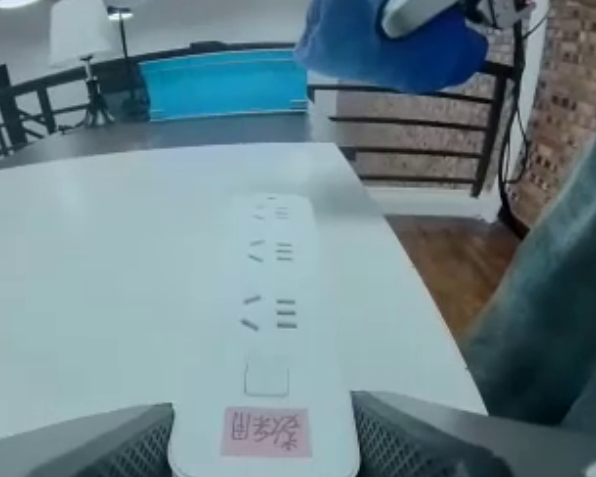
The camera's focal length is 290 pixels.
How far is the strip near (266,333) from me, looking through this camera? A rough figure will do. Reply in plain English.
Looking through the camera, the strip near (266,333) is about 11cm away.
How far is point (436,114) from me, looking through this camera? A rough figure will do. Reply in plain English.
Looking through the camera, point (436,114) is about 176cm away.
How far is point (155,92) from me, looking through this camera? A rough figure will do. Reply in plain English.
Looking through the camera, point (155,92) is about 63cm away.
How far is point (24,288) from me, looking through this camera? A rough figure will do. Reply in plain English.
Looking through the camera, point (24,288) is about 15cm away.
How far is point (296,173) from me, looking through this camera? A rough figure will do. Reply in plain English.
Looking through the camera, point (296,173) is about 33cm away.
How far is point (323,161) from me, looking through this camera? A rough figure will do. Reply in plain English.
Looking through the camera, point (323,161) is about 36cm away.
